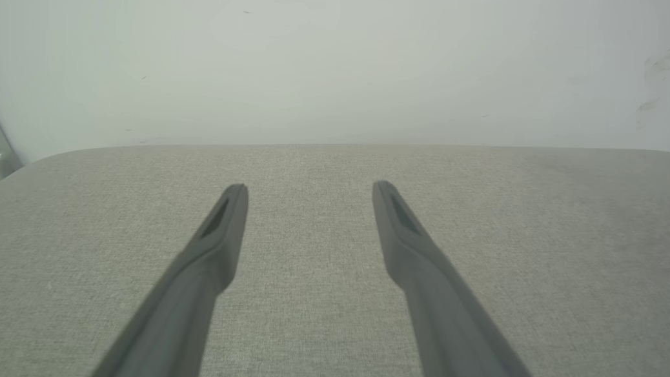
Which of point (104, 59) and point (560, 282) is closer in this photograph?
point (560, 282)

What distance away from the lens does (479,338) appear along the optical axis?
0.197 ft

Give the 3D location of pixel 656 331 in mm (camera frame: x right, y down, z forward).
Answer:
(238, 107, 235)

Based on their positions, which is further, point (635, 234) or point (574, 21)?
point (574, 21)

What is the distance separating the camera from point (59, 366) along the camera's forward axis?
0.628ft

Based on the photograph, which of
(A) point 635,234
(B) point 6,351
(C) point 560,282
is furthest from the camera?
(A) point 635,234

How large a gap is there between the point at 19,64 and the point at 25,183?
0.383 meters

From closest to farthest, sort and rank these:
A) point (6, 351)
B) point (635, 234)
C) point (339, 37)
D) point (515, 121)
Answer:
point (6, 351), point (635, 234), point (339, 37), point (515, 121)

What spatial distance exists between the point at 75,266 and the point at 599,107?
92.5cm

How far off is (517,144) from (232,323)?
71.3 cm

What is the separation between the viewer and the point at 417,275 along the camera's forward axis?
2.91 inches

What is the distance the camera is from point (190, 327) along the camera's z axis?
0.065 m

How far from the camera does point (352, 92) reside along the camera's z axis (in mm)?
626

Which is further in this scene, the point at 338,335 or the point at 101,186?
the point at 101,186

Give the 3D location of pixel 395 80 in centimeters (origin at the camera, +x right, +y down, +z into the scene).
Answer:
(12.0, -21.5, 61.7)

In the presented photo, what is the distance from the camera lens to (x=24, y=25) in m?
0.521

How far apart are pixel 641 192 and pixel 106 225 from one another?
0.607 m

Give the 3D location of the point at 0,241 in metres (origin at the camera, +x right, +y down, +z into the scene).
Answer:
(-0.315, 0.051, 0.280)

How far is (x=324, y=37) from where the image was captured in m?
0.564

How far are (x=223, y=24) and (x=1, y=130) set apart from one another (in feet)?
1.879

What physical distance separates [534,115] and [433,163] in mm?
410

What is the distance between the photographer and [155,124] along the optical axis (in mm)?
650

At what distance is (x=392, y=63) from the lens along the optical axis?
23.57 inches
